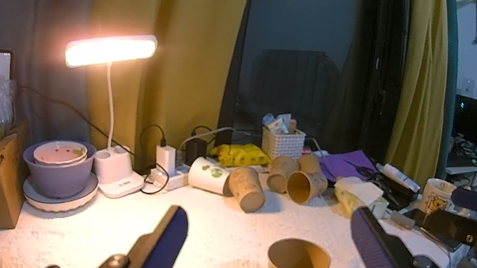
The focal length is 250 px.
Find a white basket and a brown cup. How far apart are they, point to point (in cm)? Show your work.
White basket: at (277, 145), depth: about 68.2 cm
Brown cup: at (284, 165), depth: about 61.0 cm
Difference in the image plane: about 5.2 cm
Depth difference = 68.2 - 61.0 = 7.2 cm
Total distance = sqrt(difference in the image plane^2 + depth difference^2) = sqrt(5.2^2 + 7.2^2) = 8.9 cm
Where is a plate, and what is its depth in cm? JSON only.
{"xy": [56, 152], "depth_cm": 39.3}
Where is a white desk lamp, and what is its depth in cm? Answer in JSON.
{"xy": [118, 180], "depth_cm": 48.1}
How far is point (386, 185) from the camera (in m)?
0.63
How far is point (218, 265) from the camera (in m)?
0.33
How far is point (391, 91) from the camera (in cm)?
113.3
